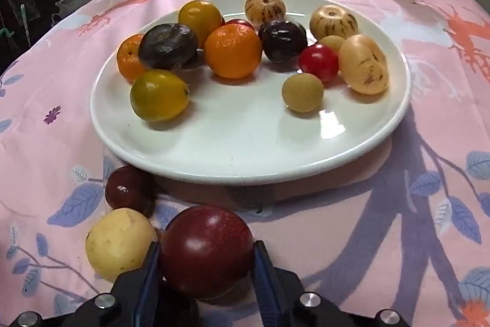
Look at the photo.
Left/right direction to push the white plate at pixel 235,133 to the pale yellow fruit at pixel 117,242: left.
The side of the image the pale yellow fruit at pixel 117,242 must move toward to reach the round dark-red smooth-skinned fruit at pixel 206,243 is the right.
In this shot, the vertical image direction of the white plate at pixel 235,133 with respect to the pale yellow fruit at pixel 117,242 is up.
Relative to the pale yellow fruit at pixel 117,242, the white plate at pixel 235,133 in camera depth is farther.
the depth move for the round dark-red smooth-skinned fruit at pixel 206,243 to reach the white plate at pixel 235,133, relative to the camera, is farther
Sliding the white plate at pixel 235,133 over to the round dark-red smooth-skinned fruit at pixel 206,243 would move it in the image in this vertical direction: down.
